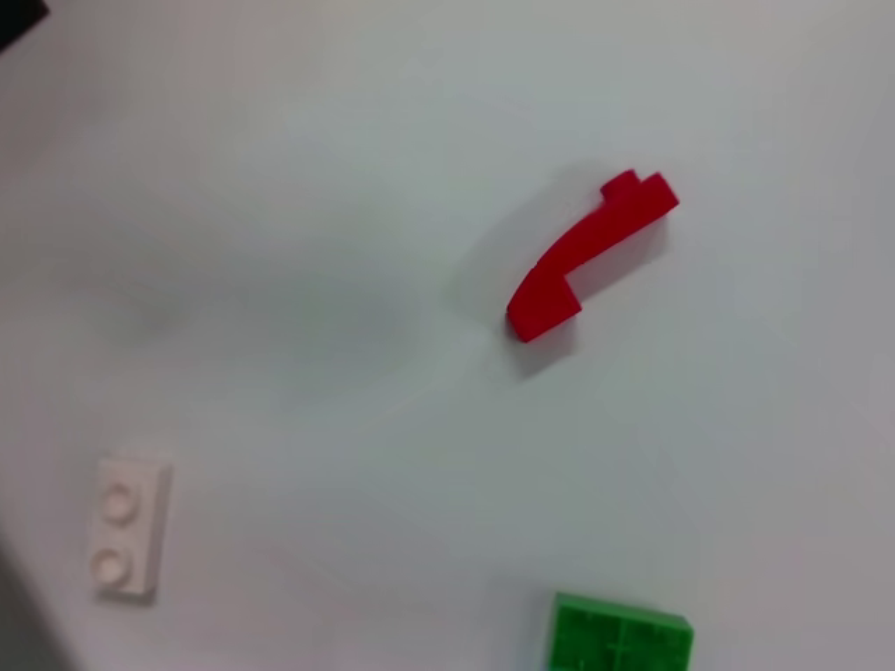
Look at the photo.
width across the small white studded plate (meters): 0.017
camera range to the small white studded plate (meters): 0.208
